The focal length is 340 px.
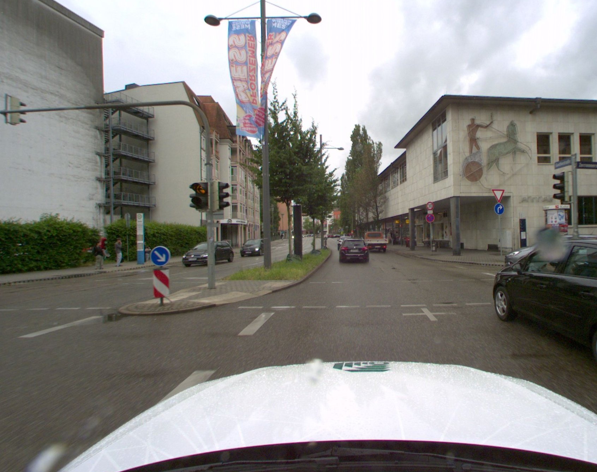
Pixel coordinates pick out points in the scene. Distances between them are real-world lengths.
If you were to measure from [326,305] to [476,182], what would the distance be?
17481 millimetres

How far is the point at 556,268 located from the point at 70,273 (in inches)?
867

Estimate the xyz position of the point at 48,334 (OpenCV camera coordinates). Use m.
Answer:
(-4.08, 1.62, 6.57)

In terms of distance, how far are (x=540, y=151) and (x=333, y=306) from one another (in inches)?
1044

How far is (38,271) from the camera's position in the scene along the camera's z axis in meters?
21.2

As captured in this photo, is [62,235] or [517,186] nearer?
[517,186]

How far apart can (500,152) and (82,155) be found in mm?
41992

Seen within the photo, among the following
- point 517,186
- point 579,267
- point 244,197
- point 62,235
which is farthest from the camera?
point 244,197

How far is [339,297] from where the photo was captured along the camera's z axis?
338 inches

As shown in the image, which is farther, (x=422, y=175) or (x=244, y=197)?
(x=244, y=197)

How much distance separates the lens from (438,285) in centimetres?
959

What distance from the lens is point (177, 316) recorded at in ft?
24.7

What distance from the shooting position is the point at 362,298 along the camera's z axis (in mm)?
8224

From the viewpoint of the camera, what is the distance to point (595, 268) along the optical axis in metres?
3.65

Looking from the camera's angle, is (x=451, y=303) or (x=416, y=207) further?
(x=416, y=207)

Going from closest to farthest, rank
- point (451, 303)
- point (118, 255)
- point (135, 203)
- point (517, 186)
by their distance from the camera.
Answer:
point (451, 303) → point (517, 186) → point (118, 255) → point (135, 203)

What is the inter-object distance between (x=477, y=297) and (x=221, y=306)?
592cm

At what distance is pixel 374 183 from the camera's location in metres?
46.8

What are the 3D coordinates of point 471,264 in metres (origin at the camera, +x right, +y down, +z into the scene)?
(9.21, 1.48, 16.88)

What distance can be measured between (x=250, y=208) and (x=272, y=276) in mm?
51730

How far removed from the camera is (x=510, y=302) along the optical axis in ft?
16.8

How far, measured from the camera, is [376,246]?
30448mm

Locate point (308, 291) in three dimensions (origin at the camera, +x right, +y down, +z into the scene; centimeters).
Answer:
(35, 155, 982)
